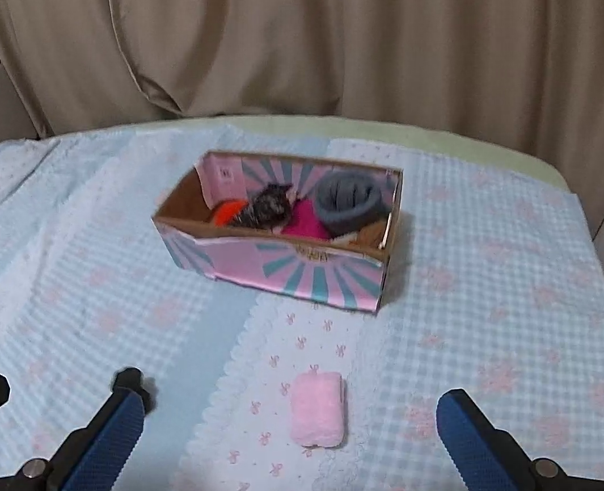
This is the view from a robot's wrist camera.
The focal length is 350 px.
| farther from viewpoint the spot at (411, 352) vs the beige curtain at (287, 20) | the beige curtain at (287, 20) |
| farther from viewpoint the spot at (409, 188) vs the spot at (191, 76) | the spot at (191, 76) |
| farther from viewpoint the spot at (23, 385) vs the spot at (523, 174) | the spot at (523, 174) |
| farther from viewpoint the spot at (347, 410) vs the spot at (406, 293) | the spot at (406, 293) |
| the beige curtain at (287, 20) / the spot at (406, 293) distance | 70.4 cm |
